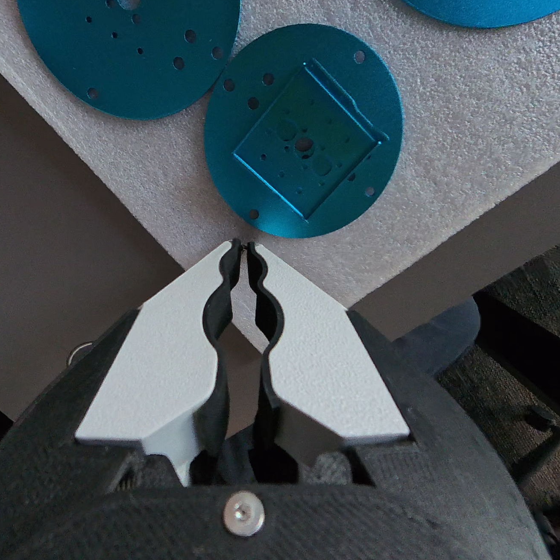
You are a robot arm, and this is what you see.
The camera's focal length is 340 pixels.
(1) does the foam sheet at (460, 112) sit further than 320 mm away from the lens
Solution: no
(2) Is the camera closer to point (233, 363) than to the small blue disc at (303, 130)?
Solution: no
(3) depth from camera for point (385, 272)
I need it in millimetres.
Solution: approx. 167 mm
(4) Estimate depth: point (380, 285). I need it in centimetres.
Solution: approx. 16.9 cm
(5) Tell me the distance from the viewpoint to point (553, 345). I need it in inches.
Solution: approx. 22.1 in
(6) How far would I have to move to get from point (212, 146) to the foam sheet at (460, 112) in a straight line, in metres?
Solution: approx. 0.101 m
